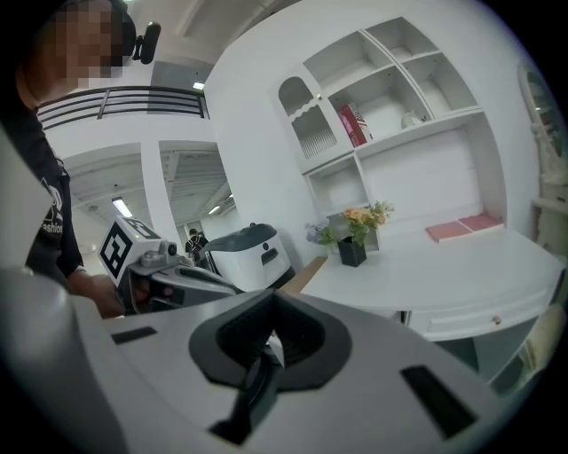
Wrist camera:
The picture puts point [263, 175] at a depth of 49.0 inches.
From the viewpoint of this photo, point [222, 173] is 124.9 inches away.
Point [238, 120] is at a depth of 48.9 inches.
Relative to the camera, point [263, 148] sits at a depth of 45.2 inches.
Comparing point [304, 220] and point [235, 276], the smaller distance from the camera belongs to point [235, 276].
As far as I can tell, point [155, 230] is 39.1 inches from the camera.
